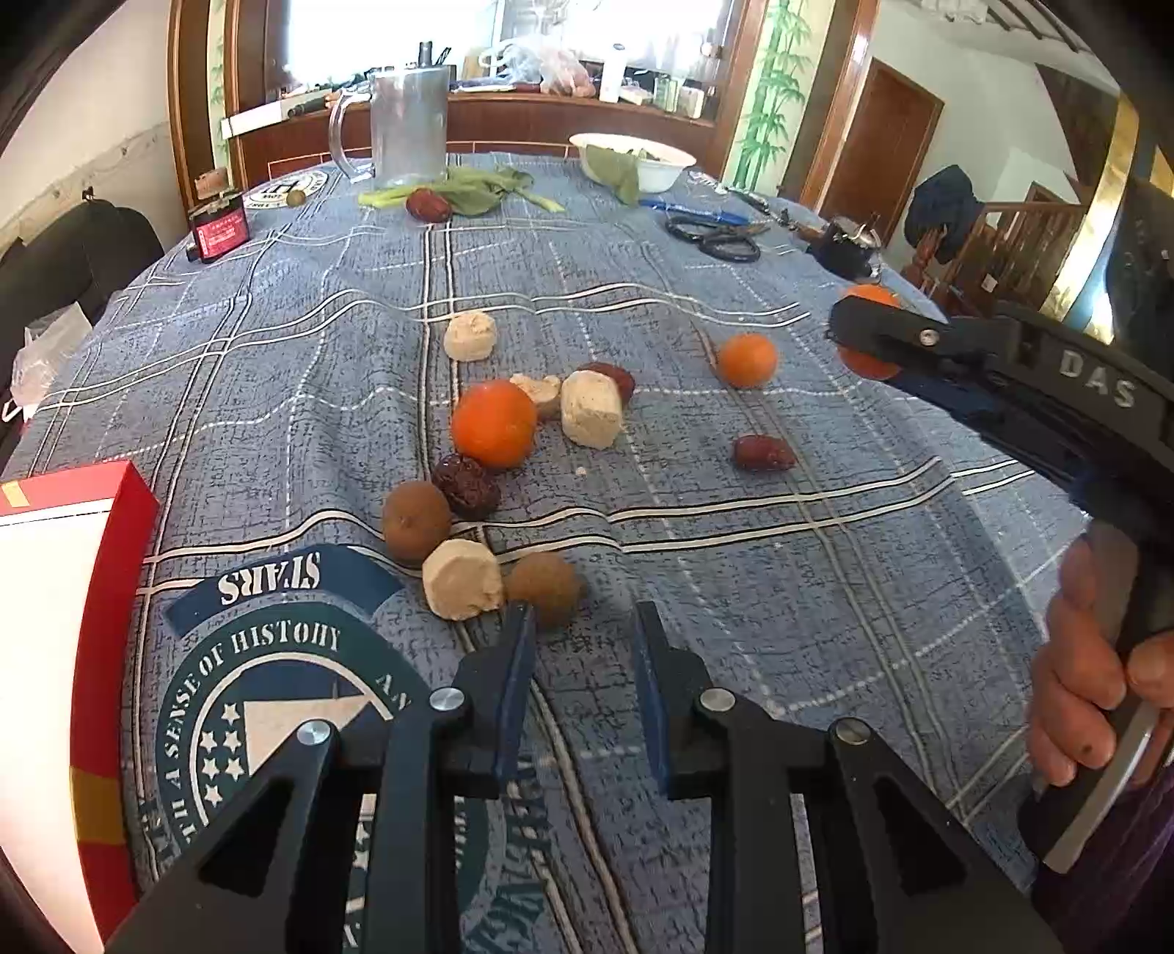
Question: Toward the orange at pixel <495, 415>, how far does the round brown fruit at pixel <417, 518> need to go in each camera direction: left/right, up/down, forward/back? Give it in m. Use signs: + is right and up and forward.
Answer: (0.021, 0.035, 0.020)

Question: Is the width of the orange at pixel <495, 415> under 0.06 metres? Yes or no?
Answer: yes

